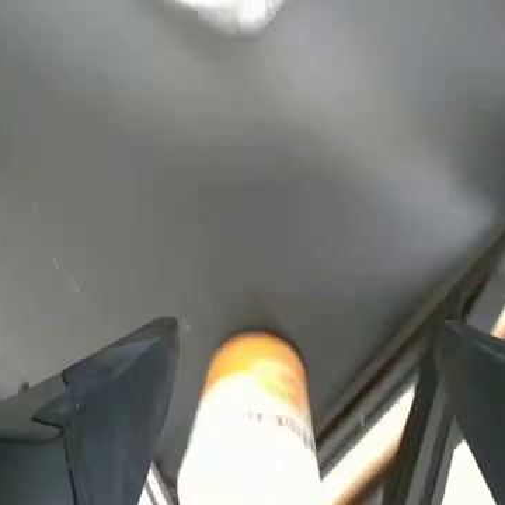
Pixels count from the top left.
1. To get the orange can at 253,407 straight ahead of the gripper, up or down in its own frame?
down
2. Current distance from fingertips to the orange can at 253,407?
approximately 13.1 centimetres
